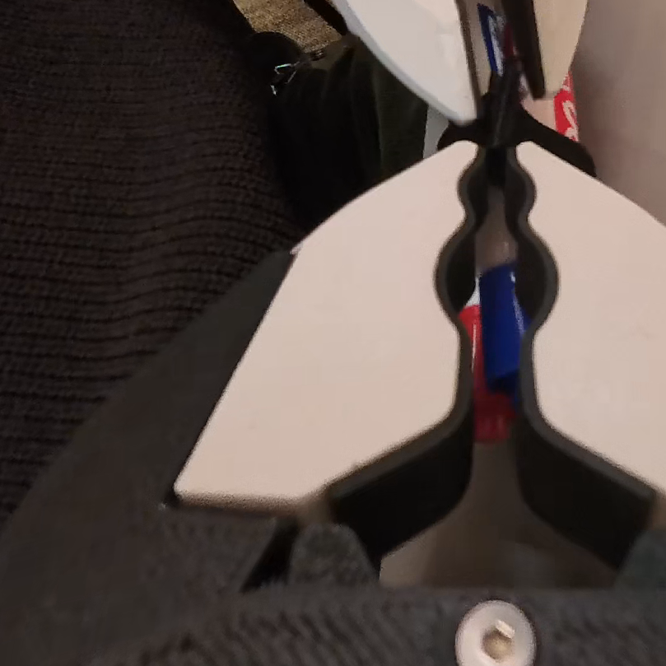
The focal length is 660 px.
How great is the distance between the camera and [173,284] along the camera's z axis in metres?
0.23

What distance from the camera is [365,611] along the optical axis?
59mm

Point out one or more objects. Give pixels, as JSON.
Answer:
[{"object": "black band", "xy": [500, 124]}]

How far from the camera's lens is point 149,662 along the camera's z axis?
0.06 metres

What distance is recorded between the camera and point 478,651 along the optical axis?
5.7 centimetres

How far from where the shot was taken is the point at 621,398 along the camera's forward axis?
0.239 ft
